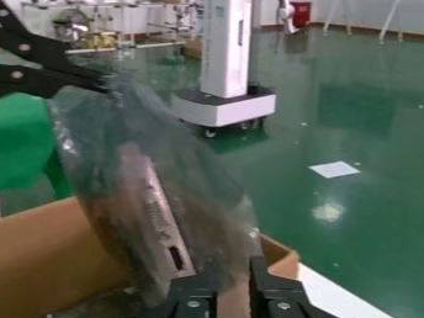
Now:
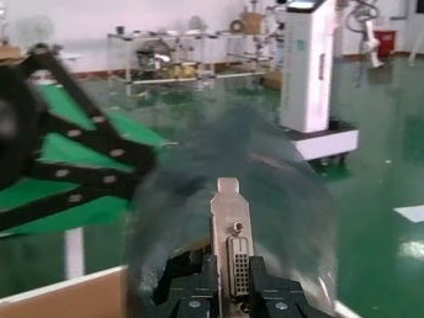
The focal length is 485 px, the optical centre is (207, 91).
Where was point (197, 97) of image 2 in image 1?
[118, 68]
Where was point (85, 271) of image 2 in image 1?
hidden
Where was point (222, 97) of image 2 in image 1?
[143, 68]
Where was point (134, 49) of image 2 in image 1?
[51, 19]
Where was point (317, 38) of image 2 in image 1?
[236, 5]
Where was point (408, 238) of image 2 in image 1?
[322, 192]
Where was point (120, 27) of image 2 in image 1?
out of view
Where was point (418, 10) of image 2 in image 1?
out of view
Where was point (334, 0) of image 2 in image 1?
out of view
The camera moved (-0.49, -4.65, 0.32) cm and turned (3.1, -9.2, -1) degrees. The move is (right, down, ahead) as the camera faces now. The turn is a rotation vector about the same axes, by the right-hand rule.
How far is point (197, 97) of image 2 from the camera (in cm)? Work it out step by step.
Match in image 1: (118, 68)
Lens distortion: small
With the camera's turn undone = (118, 68) rotated by (-3.1, 9.2, 1) degrees = (197, 94)
Parallax in y = 94 - 97 = -3 px, too small to triangulate
Depth ≈ 563.4 cm
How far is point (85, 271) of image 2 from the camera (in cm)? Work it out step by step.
Match in image 1: hidden, so can't triangulate
Depth ≈ 209.7 cm
